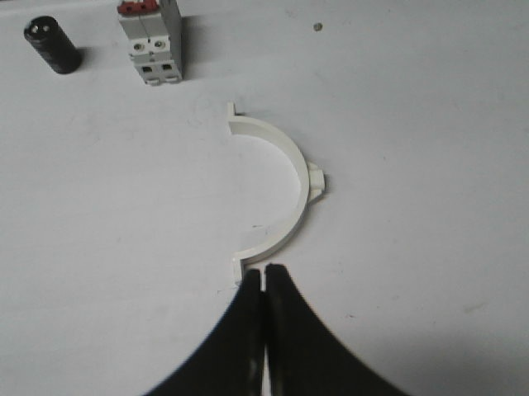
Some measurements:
Dragging the breaker to the right in the image: away from the centre or toward the centre? Answer in JSON.

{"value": "toward the centre"}

If a cover slid in from the right edge of the image, would the breaker be hidden after or before the black cylinder near (45, 35)? Answer in JSON.

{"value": "before"}

Would telling the robot to swing its gripper rightward in the camera frame send it away from it or toward it, with respect to the black cylinder near (45, 35)? Answer in JSON.

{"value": "away from it"}

